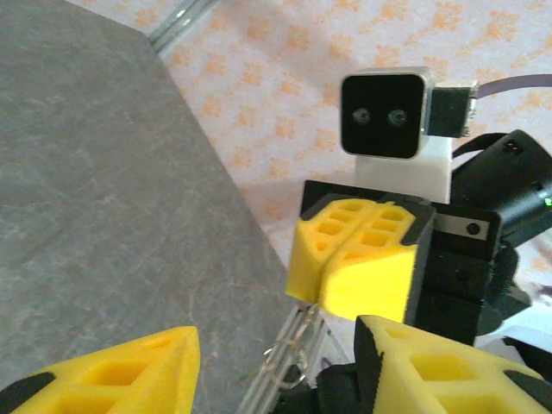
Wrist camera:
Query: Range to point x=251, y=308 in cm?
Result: 59.5 centimeters
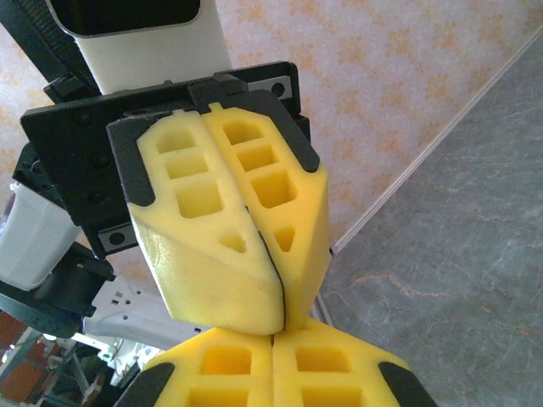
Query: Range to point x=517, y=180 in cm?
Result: 43.1 centimeters
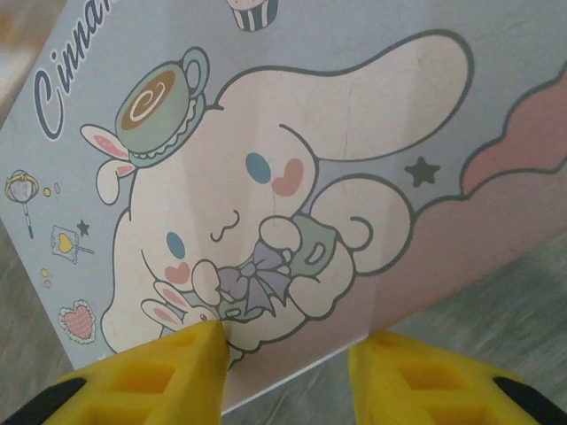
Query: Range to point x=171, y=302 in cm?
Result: 9.6 centimeters
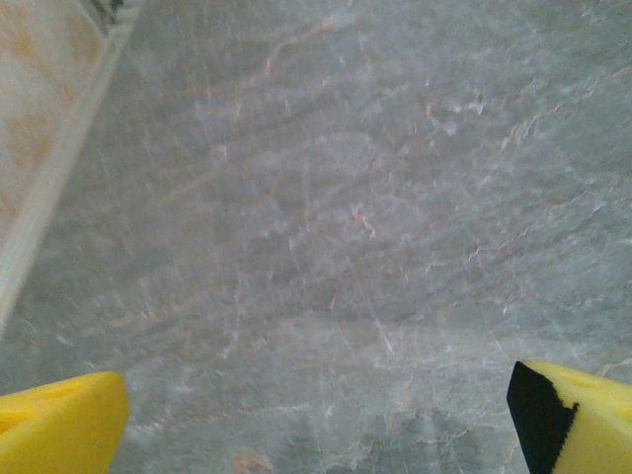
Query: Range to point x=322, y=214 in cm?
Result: 23.7 centimeters
